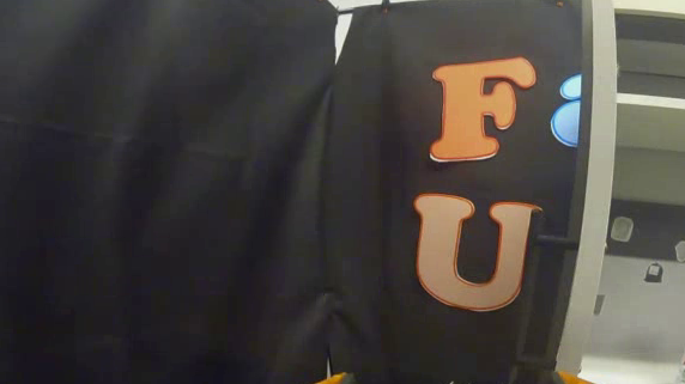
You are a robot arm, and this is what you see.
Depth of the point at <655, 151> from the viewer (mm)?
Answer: 529 mm or so.
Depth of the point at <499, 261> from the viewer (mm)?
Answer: 808 mm or so.
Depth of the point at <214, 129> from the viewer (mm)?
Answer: 772 mm or so.
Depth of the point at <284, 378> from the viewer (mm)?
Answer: 896 mm or so.
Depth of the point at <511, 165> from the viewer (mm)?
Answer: 823 mm or so.
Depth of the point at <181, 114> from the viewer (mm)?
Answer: 691 mm or so.
